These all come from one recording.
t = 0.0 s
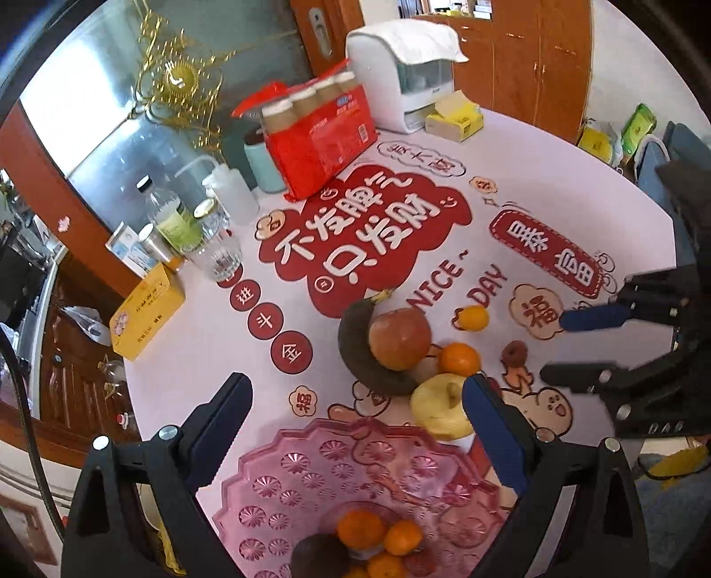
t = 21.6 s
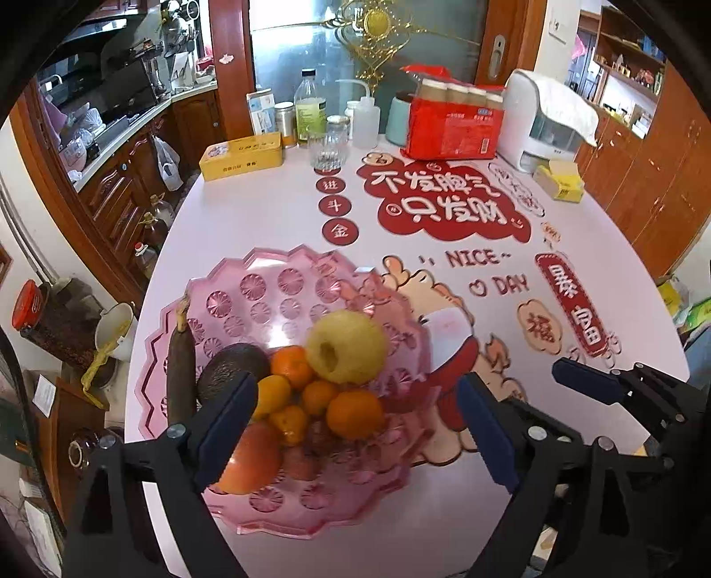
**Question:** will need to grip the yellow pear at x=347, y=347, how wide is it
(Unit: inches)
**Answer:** 3 inches

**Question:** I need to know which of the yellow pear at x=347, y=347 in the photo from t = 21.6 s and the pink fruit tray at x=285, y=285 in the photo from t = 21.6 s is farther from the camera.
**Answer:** The pink fruit tray

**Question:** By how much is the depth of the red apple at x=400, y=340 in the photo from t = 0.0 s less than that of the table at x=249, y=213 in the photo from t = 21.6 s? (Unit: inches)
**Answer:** 6 inches

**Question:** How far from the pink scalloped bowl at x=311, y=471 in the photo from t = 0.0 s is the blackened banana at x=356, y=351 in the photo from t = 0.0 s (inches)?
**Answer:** 6 inches

